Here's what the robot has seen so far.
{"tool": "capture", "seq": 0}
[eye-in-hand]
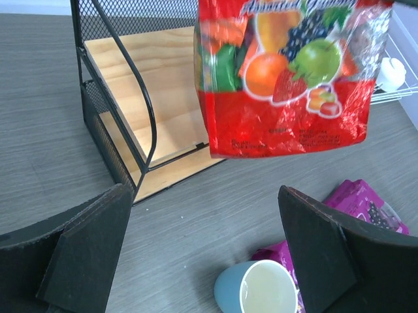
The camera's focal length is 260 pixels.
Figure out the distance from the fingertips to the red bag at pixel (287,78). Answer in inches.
The red bag at pixel (287,78) is 4.0 inches away.
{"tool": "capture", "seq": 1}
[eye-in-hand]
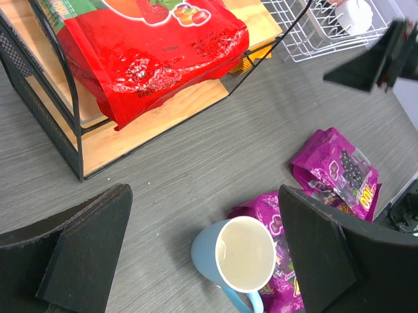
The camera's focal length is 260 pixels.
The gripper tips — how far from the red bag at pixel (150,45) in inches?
Roughly 4.2 inches.
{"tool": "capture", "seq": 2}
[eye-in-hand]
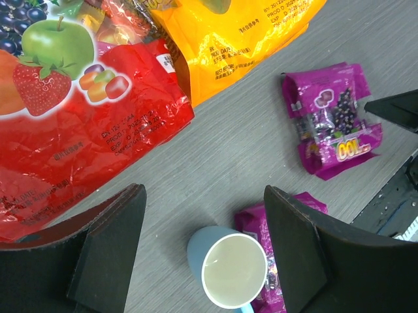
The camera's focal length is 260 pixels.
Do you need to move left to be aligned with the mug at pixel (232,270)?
No
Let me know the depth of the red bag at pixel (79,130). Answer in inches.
I'd estimate 5.4 inches.
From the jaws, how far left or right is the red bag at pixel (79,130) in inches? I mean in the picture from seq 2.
Around 2.6 inches to the left.
